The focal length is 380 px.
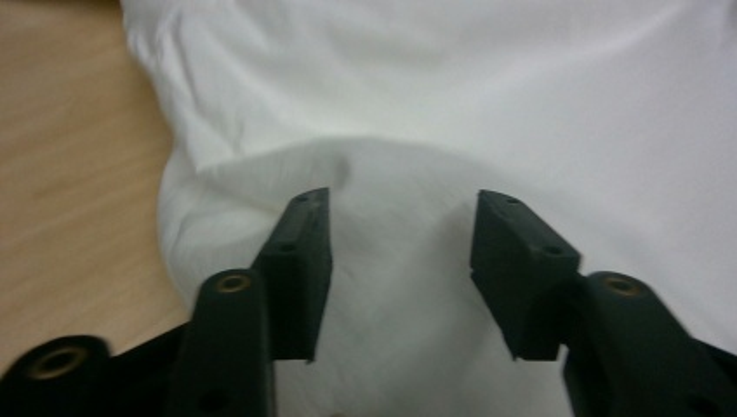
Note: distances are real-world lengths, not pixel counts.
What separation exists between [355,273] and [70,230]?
0.485 feet

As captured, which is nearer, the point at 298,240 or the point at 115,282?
the point at 298,240

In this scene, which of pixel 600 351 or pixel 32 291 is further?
pixel 32 291

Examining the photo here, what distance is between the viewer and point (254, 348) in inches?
2.22

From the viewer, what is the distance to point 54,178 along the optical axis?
20.7 cm

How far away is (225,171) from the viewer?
0.665 ft

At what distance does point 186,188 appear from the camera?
20.2 cm

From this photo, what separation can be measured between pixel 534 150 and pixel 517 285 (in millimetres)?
167

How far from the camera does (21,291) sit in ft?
0.565

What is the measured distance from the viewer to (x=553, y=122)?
0.238 meters

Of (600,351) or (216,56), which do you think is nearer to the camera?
(600,351)

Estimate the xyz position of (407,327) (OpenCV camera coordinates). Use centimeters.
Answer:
(1.8, 5.2, 16.2)

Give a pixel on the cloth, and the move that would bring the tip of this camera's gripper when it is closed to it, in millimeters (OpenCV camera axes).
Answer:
[391, 183], offset (2, -19, 84)

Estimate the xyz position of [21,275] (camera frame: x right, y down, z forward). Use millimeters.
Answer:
(-163, 32, 176)

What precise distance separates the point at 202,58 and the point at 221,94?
28 millimetres

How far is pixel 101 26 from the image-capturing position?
28.6 centimetres

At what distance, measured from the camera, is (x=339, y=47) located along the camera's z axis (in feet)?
0.764

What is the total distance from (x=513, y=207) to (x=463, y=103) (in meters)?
0.157
